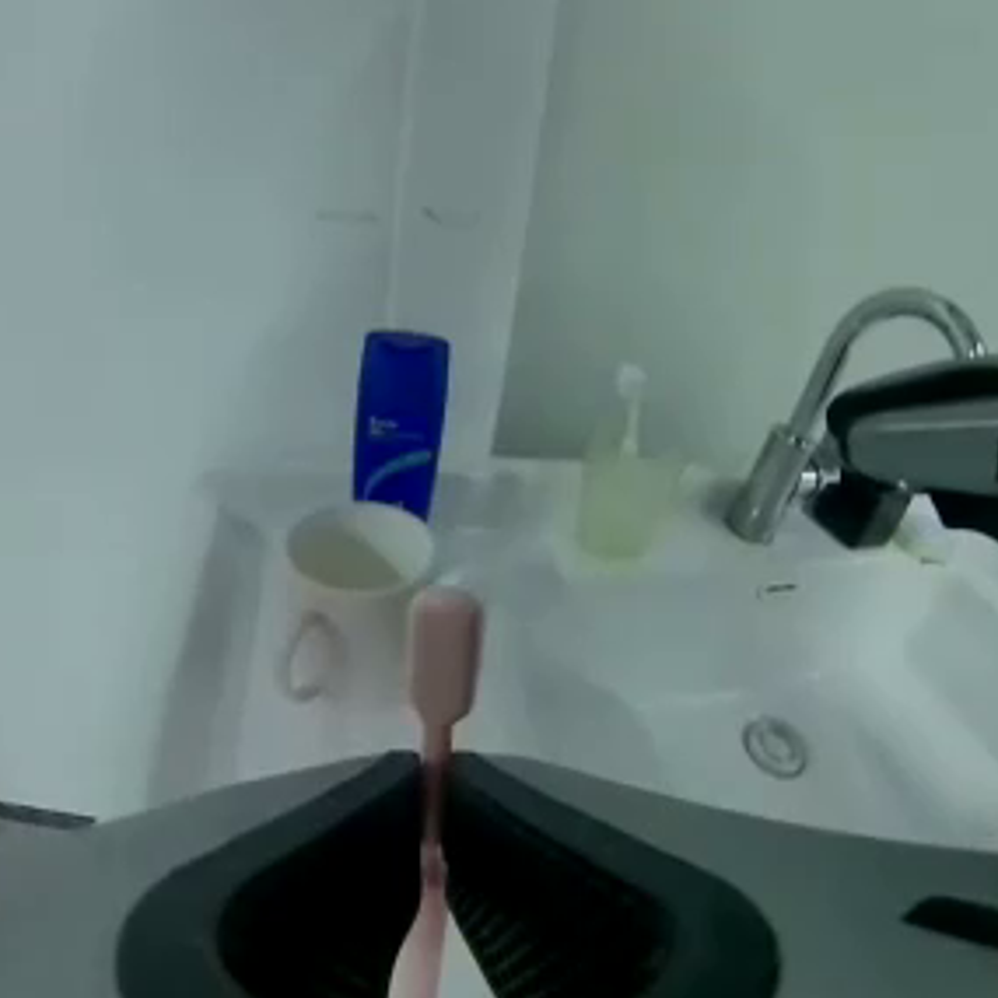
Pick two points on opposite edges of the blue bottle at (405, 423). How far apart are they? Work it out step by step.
Physical size ≈ 5.6 cm
Edges: (353, 418), (444, 428)
Size in the image = sqrt((444 - 353)^2 + (428 - 418)^2) = 92 px
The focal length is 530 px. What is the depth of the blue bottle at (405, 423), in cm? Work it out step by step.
Distance = focal length * physical size / size in the image = 530 * 5.6 / 92 = 32.3 cm
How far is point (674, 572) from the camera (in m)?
0.410
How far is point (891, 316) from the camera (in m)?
0.317
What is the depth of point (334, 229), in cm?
34.9
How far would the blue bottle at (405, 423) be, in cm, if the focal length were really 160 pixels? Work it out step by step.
Distance = focal length * physical size / size in the image = 160 * 5.6 / 92 = 9.7 cm
